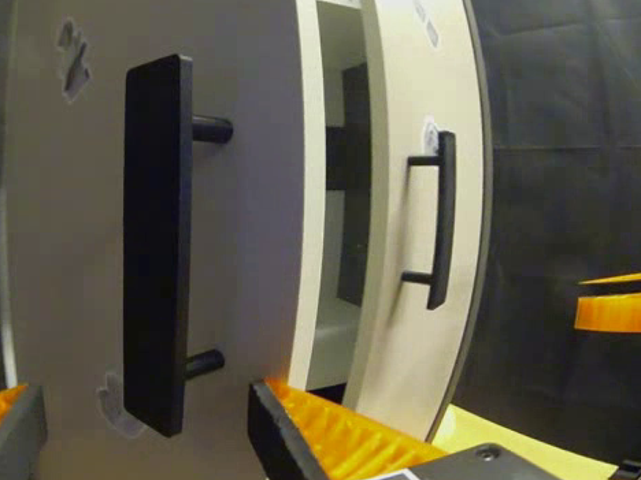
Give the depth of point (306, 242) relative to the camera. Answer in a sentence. Seen from the camera, point (306, 242) lies at a depth of 0.151 m.
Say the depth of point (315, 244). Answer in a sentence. From the lens, point (315, 244) is about 0.153 m away.
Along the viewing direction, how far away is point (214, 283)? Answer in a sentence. From the lens, point (214, 283) is about 0.172 m away.
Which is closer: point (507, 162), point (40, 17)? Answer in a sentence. Weighing point (507, 162) against point (40, 17) for camera distance, the nearer is point (40, 17).
